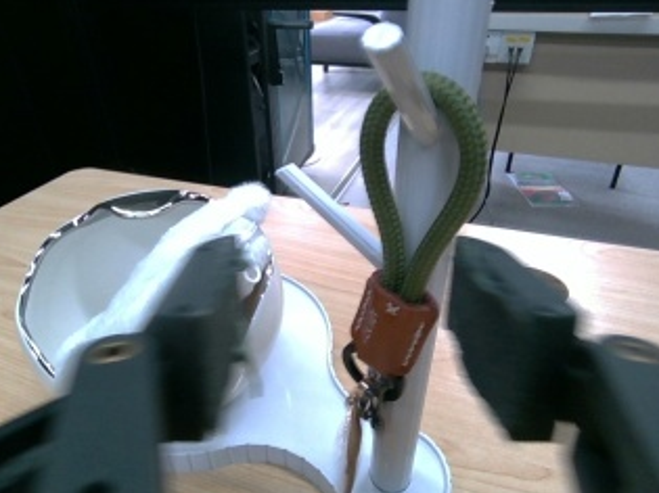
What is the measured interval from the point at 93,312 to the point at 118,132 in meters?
1.18

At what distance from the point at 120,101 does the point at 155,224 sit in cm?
119.6

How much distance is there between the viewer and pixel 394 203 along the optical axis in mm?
120

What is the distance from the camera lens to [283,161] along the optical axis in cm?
178.8

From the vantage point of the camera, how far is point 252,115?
1.44 meters

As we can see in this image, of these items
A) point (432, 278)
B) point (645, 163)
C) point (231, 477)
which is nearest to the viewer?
point (432, 278)

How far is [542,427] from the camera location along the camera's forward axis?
0.07 metres

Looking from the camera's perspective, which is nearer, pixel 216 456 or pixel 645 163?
pixel 216 456

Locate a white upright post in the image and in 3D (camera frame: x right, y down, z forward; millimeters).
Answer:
(452, 36), at (29, -49, 107)

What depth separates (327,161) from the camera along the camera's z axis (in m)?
2.17

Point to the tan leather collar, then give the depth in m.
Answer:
(392, 329), 0.143 m

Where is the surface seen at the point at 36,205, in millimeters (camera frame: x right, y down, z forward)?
(-330, -46, 494)

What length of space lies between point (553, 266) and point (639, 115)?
1.16 metres

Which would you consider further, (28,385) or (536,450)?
(28,385)

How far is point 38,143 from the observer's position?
1.15 meters

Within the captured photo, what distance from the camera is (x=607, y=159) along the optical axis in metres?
1.36

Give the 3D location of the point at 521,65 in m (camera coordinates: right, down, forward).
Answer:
(0.530, -0.501, 1.276)

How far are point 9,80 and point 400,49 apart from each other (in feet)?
4.24

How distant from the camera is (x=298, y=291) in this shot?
34.3 centimetres
